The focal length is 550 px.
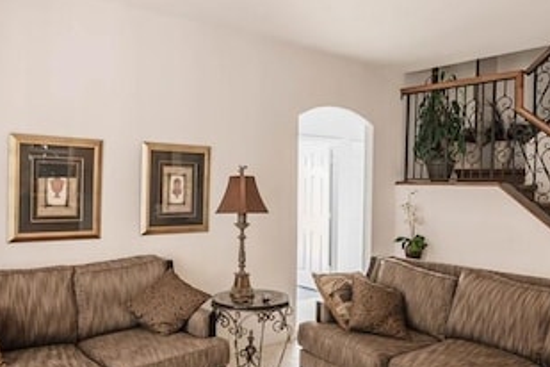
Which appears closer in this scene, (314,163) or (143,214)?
(143,214)

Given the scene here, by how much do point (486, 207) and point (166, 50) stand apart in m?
3.25

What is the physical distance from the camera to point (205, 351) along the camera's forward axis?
3.32 metres

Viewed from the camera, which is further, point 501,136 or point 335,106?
point 501,136

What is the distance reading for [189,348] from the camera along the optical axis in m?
3.27

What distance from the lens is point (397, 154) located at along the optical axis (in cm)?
610

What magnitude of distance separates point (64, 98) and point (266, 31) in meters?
1.77

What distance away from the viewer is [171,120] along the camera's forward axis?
4.26 metres

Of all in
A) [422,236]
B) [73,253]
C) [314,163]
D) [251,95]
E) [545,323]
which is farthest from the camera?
[314,163]

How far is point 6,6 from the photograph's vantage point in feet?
11.5

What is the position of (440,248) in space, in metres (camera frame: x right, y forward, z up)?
(1.68, 5.57, -0.67)

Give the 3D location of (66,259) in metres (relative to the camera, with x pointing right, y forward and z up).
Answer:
(-1.42, 3.73, -0.52)

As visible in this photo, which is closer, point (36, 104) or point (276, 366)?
point (36, 104)

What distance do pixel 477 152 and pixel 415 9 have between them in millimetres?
3055

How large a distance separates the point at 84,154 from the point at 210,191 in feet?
3.54

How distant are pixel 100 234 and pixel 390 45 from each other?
9.86 feet

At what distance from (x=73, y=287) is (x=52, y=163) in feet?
2.76

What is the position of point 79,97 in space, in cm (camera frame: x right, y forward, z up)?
(-134, 378, 59)

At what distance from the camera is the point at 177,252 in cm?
428

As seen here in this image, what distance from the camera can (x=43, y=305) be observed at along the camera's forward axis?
330cm

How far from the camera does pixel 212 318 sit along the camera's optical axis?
351cm

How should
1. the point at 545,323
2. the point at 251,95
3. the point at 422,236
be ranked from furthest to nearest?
the point at 422,236 > the point at 251,95 > the point at 545,323

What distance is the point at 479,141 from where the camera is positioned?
5973mm
